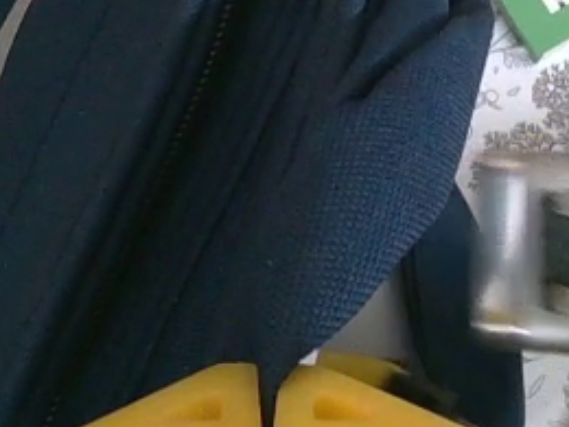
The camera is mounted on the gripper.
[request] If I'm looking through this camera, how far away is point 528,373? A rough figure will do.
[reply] about 14 inches
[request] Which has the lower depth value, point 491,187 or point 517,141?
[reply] point 491,187
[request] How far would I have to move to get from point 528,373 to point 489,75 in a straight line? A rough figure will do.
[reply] about 5 inches
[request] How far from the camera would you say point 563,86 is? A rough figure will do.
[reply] about 15 inches
